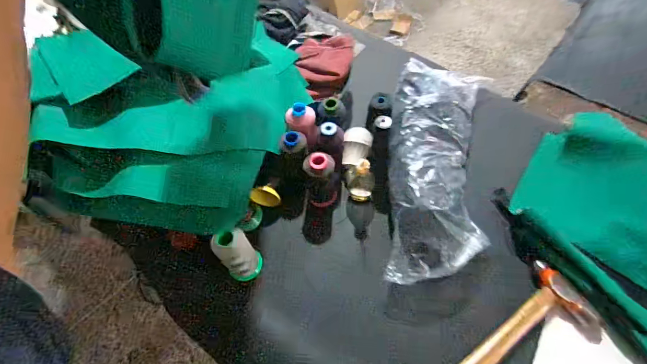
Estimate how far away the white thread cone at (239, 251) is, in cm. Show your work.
Opposite edges: (219, 232), (254, 278)
Actual size ≈ 9.7 cm
Size in pixels = √((254 - 219)² + (278 - 232)²) = 58 px
Focal length ≈ 340 px
Depth = focal length · actual size / size in pixels = 340 · 9.7 / 58 = 56.9 cm
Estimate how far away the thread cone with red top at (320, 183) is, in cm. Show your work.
Opposite edges: (316, 152), (327, 207)
Actual size ≈ 10.5 cm
Size in pixels = √((327 - 316)² + (207 - 152)²) = 56 px
Depth = focal length · actual size / size in pixels = 340 · 10.5 / 56 = 63.8 cm
